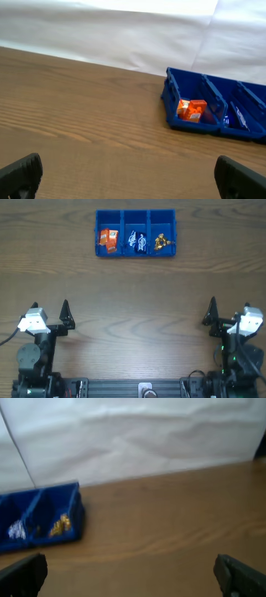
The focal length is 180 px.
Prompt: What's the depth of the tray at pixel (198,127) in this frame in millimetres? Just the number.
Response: 382

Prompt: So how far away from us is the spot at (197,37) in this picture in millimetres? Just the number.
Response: 545

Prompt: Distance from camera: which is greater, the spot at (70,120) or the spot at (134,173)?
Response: spot at (70,120)

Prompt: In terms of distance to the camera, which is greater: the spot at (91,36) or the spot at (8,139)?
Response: spot at (91,36)

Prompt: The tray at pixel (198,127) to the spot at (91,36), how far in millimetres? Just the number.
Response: 409

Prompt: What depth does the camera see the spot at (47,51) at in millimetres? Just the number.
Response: 591

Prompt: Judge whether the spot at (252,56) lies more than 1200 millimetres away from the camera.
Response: No

